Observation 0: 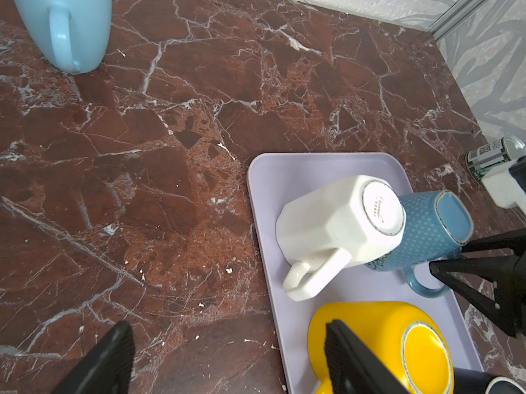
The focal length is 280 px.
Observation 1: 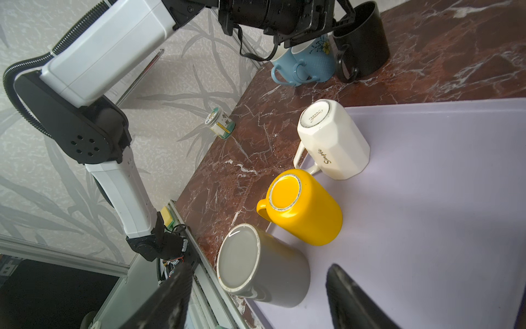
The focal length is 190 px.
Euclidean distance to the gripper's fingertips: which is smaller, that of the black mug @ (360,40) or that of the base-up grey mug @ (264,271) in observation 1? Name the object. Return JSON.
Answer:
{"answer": "base-up grey mug"}
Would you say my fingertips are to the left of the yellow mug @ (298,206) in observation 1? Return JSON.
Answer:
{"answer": true}
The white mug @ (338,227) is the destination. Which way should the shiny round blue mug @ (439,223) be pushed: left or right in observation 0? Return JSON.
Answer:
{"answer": "left"}
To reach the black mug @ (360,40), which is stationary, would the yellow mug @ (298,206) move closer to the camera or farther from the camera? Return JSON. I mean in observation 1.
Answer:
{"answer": "farther"}
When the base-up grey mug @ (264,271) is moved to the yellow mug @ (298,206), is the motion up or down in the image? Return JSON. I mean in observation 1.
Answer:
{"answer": "up"}
